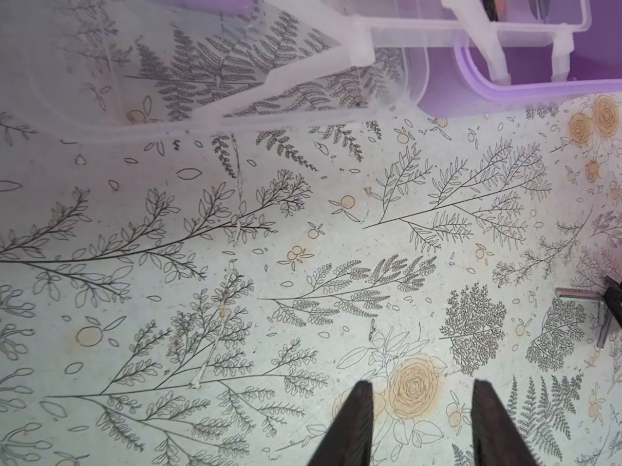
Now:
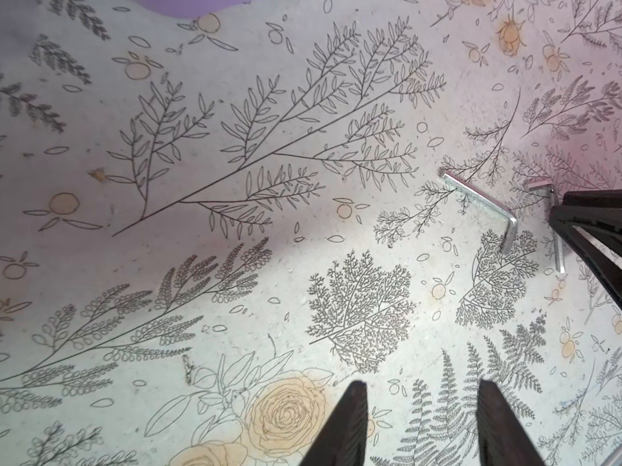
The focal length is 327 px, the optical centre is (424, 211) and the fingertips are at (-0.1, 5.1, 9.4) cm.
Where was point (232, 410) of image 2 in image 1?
[386, 369]
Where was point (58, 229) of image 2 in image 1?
[340, 216]
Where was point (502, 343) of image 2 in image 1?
[551, 387]
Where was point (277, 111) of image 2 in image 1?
[461, 180]
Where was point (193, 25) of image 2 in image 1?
[435, 120]
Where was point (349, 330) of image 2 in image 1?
[463, 338]
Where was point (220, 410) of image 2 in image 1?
[379, 366]
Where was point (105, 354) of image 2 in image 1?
[336, 302]
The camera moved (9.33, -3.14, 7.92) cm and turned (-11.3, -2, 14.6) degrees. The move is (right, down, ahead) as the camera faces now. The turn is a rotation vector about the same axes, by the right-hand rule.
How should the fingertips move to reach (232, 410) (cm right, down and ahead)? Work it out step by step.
Match in image 1: (386, 369)
Lens distortion: small
Without the rotation = (386, 369) rotated by (11.3, 2, -14.6) degrees = (430, 299)
Shift in x = 430 - 232 = 198 px
Pixels from centre = 430 - 424 = 6 px
Depth = (focal length * move right - pixels from centre * move ahead) / shift = (327 * 9.33 - 6 * 7.92) / 198 = (3050.91 - 47.52) / 198 = 3003.39 / 198 = 15.2 cm
Right of the camera ≈ -8.9 cm
Down from the camera ≈ 8.6 cm
Offset = (right, down, depth) - fingertips = (-8.9, 8.6, 15.2) - (-0.1, 5.1, 9.4) = (-8.8, 3.5, 5.8) cm
Between the fingers? no
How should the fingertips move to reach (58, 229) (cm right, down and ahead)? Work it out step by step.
Match in image 1: (340, 216)
Lens distortion: small
Without the rotation = (340, 216) rotated by (11.3, 2, -14.6) degrees = (347, 172)
Shift in x = 347 - 58 = 289 px
Pixels from centre = 347 - 424 = -77 px
Depth = (focal length * move right - pixels from centre * move ahead) / shift = (327 * 9.33 - (-77) * 7.92) / 289 = (3050.91 - (-609.84)) / 289 = 3660.75 / 289 = 12.7 cm
Right of the camera = (x - centre x) * depth / focal length = (58 - 424) * 12.7 / 327 = -14.2 cm
Down from the camera = (y - centre y) * depth / focal length = (229 - 211) * 12.7 / 327 = 0.7 cm
Offset = (right, down, depth) - fingertips = (-14.2, 0.7, 12.7) - (-0.1, 5.1, 9.4) = (-14.1, -4.4, 3.3) cm
Between the fingers? no
